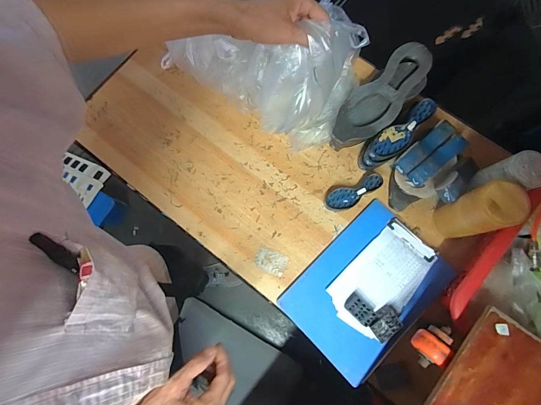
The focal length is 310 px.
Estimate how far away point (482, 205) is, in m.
0.555
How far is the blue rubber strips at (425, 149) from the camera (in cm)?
64.3
